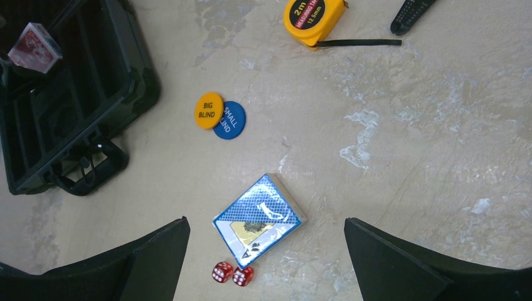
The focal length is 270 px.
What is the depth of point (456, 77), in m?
0.246
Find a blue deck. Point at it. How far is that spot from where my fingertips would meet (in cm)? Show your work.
Where the fingertips would meet: pixel (266, 221), depth ≈ 14.6 cm
Blue deck: pixel (258, 219), depth ≈ 29.5 cm
Ahead = object depth − fingertip depth = 29.5 − 14.6 = 14.9 cm
Right of the fingertips ≈ -1.1 cm
Down from the fingertips ≈ 3.5 cm
Straight-line distance = √(ahead² + right² + down²) = √(14.9² + (-1.1)² + 3.5²) = 15.3 cm
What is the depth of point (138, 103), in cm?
37.7
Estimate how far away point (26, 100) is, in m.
0.464
